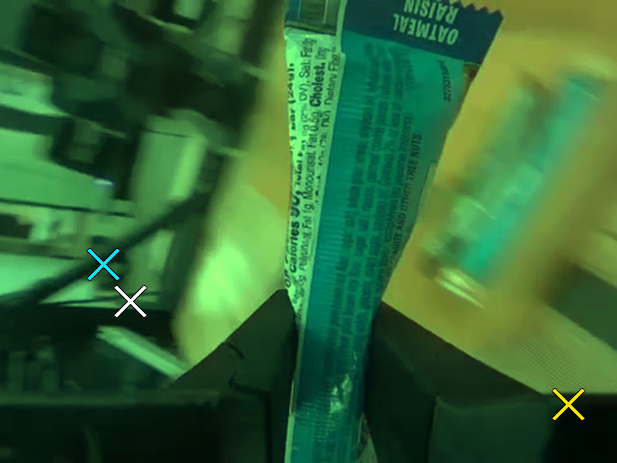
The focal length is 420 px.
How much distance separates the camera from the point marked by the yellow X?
Approx. 3.7 centimetres.
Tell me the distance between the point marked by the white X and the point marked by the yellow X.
Approx. 67.1 centimetres.
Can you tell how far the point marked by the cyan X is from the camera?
Approx. 55.4 centimetres.
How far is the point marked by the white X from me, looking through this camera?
Approx. 63.0 centimetres.
